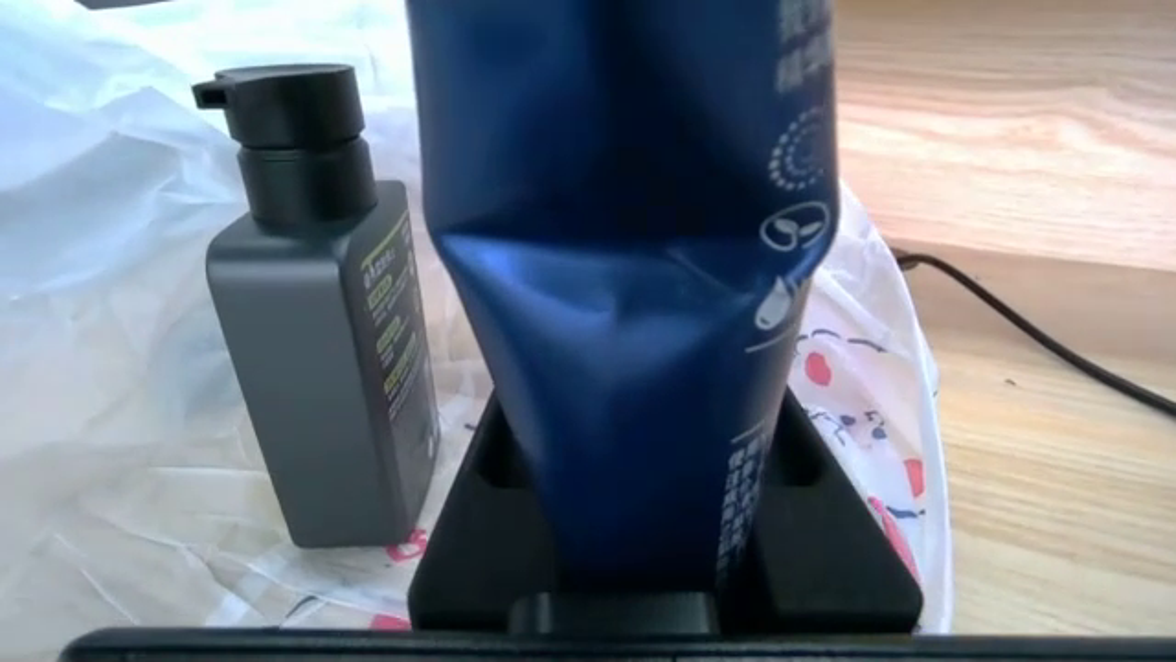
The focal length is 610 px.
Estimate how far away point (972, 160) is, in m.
0.378
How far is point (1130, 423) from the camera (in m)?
0.243
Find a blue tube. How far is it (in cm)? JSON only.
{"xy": [625, 274], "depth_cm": 5.2}
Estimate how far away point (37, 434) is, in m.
0.186
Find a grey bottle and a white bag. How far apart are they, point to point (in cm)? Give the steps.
Grey bottle: at (322, 368), depth ≈ 14.7 cm
White bag: at (111, 274), depth ≈ 19.6 cm
Offset across the image ≈ 9.5 cm
Depth offset = 19.6 − 14.7 = 4.9 cm
Straight-line distance = √(offset across the image² + depth offset²) = √(9.5² + 4.9²) = 10.7 cm
